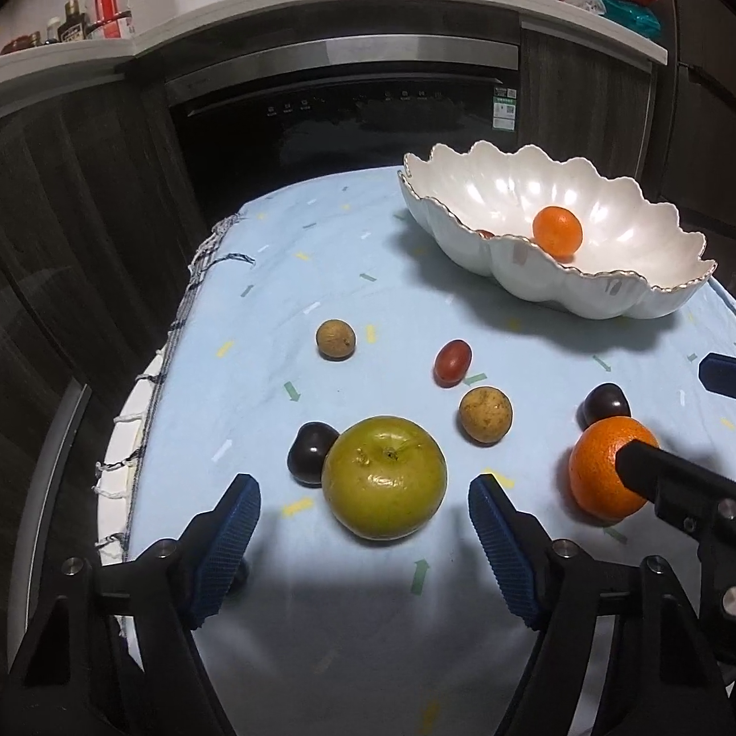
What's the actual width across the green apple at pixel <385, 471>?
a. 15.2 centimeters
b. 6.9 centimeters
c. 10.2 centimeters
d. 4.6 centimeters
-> d
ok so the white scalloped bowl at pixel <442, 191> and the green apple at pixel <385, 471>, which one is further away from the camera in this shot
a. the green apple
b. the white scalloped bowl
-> b
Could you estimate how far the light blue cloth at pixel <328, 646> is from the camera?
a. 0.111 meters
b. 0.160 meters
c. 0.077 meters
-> a
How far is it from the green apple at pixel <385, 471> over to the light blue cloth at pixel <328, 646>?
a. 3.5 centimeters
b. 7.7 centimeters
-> b
